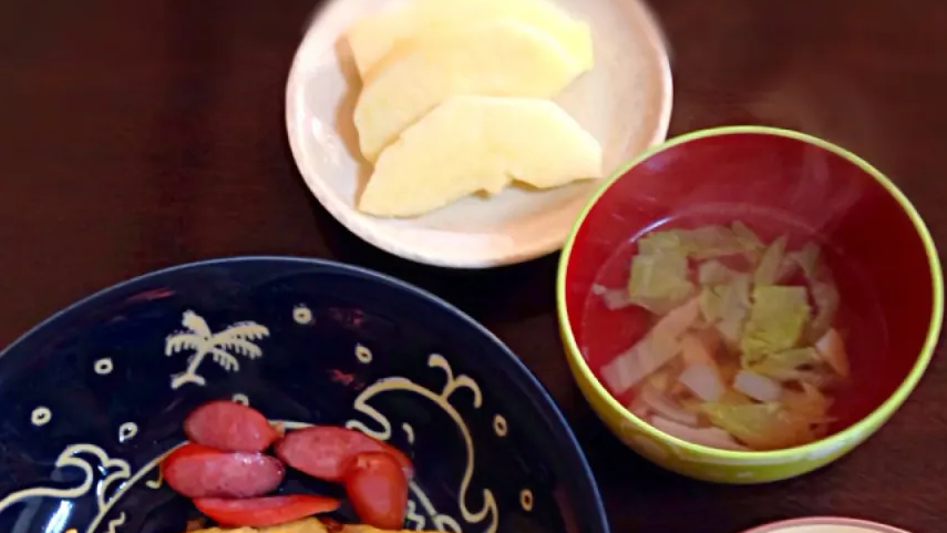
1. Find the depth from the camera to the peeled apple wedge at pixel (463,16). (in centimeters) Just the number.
43.6
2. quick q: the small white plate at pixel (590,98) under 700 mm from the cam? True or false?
True
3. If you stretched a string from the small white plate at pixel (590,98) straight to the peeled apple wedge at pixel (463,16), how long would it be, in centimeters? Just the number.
4.9
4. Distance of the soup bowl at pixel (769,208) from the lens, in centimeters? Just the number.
40.3
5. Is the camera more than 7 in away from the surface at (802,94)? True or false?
True
